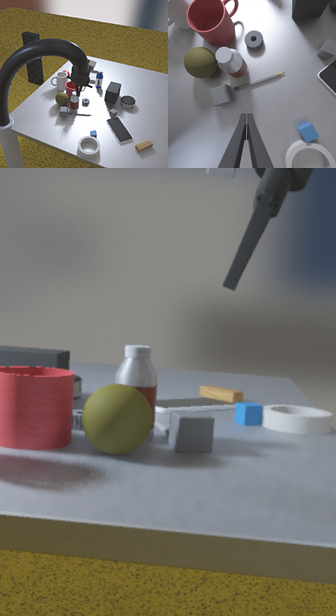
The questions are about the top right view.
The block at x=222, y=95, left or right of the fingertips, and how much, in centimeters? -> 5.7 to the left
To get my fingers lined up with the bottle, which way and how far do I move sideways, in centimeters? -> 2.9 to the left
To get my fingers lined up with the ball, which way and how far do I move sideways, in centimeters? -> 10.0 to the left
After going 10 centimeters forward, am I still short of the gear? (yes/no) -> Yes
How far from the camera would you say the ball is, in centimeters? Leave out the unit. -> 28.9
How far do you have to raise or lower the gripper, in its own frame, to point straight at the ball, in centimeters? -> 4.9 up
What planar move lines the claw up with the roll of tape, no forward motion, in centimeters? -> 12.9 to the right, then 11.6 down
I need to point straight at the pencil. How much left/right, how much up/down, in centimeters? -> 2.5 to the right, then 0.2 up
